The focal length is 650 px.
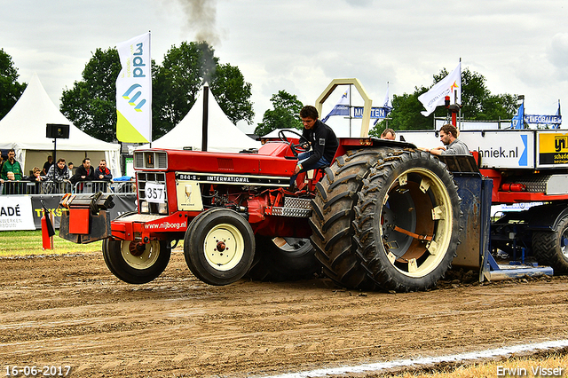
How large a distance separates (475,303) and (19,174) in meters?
13.6

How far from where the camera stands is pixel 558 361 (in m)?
4.28

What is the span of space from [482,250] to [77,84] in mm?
63981

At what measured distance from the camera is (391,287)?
6.83 metres

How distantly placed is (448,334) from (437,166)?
8.88 feet

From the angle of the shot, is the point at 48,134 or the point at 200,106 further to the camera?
the point at 200,106

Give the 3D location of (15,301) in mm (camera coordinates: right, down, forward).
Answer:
(-2704, 1131, 6555)

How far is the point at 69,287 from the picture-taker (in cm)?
751

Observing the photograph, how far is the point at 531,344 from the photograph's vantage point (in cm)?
473

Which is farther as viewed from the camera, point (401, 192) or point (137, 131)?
point (137, 131)

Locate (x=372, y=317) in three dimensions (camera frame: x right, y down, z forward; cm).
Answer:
(77, 111, 565)

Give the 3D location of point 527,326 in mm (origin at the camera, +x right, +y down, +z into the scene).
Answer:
(2000, 1126, 5344)

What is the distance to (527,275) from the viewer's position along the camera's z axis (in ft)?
26.1

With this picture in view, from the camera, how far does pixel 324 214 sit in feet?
21.8

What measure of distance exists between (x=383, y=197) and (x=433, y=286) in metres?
1.24

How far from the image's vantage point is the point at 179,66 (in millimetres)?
42500

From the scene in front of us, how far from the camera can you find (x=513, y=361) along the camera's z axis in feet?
14.1

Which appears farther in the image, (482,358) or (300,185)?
(300,185)

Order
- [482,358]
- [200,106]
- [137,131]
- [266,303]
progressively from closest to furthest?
[482,358], [266,303], [137,131], [200,106]

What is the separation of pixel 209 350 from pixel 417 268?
339cm

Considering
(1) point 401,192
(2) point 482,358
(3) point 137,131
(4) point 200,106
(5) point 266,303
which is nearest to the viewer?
(2) point 482,358

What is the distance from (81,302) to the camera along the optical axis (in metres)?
6.45

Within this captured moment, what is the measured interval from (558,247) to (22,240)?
33.6ft
